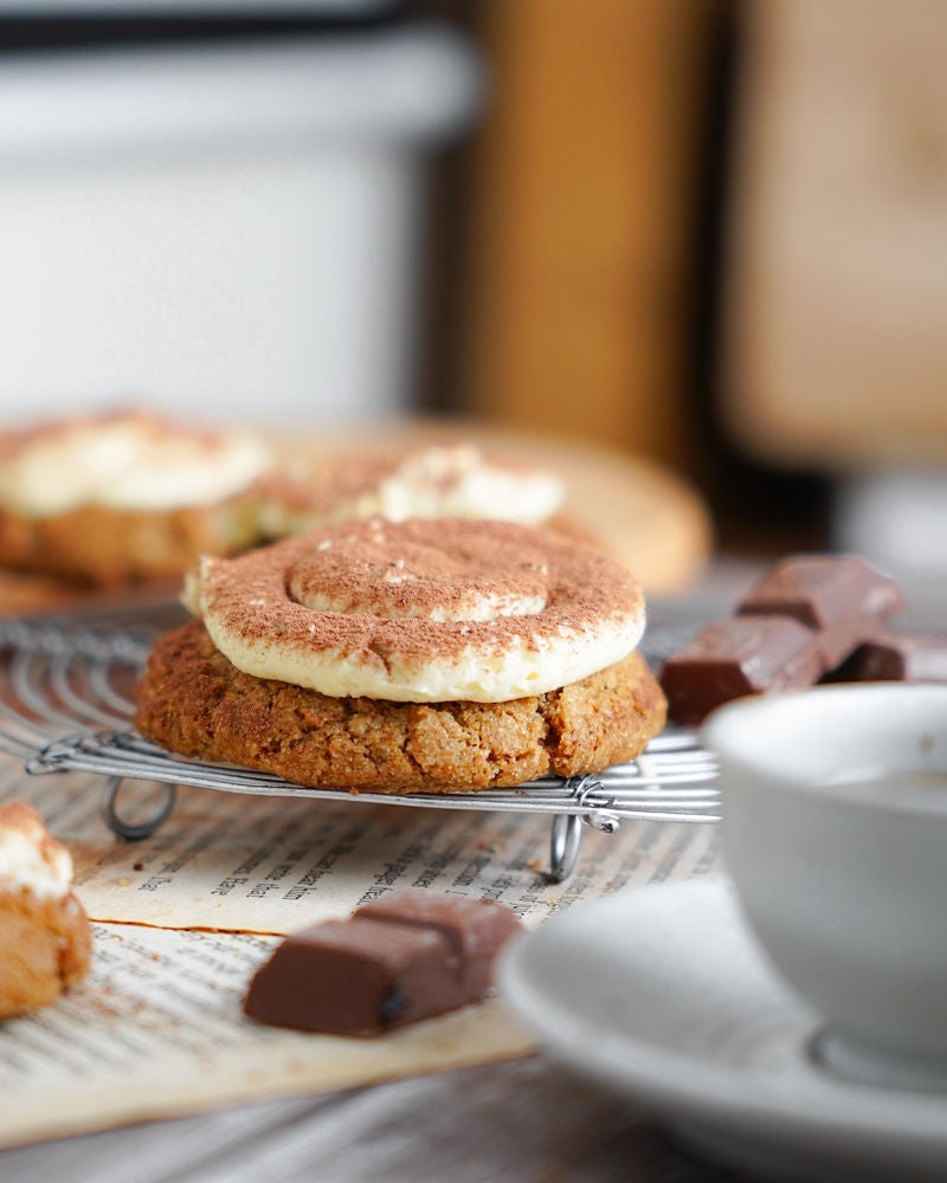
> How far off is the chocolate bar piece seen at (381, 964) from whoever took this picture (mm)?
362
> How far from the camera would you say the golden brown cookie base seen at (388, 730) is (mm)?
416
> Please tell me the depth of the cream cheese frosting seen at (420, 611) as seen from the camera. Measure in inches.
16.7
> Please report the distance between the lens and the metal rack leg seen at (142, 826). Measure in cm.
44.2
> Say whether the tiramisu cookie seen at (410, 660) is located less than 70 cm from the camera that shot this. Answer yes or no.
yes
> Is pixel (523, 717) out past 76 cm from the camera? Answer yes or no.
no
